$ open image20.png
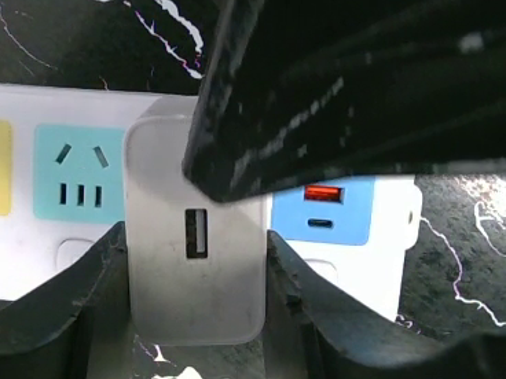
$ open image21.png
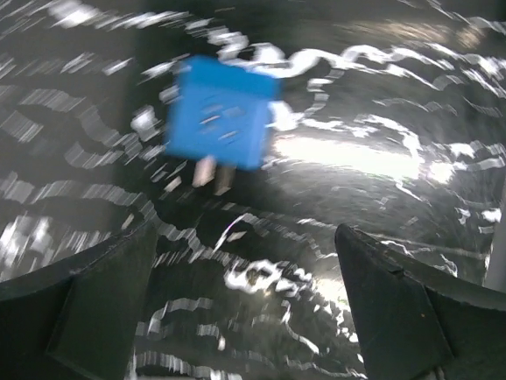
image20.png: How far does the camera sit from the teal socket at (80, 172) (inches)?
7.1 in
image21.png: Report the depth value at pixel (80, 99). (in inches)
10.6 in
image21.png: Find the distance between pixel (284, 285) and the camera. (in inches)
10.8 in
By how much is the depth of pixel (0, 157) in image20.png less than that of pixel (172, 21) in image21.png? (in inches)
3.3 in
